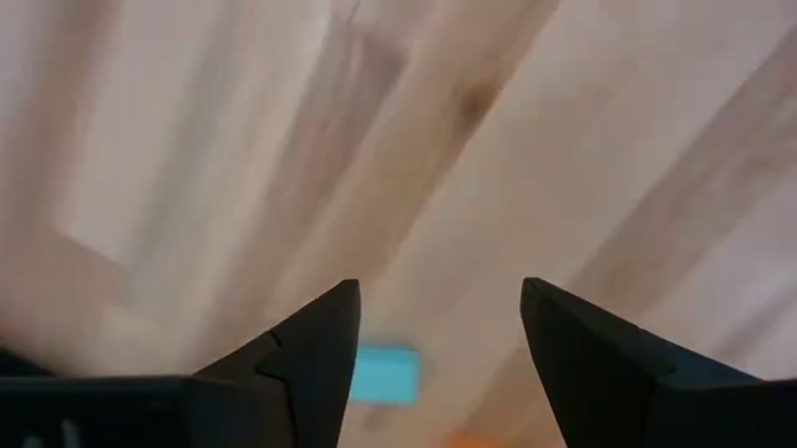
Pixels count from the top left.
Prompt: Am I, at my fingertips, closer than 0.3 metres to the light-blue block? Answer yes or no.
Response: yes

